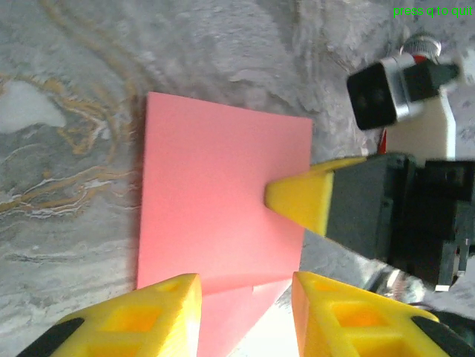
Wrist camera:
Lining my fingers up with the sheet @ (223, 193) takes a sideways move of 1.2 cm left.
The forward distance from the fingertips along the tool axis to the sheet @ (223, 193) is 7.1 cm.
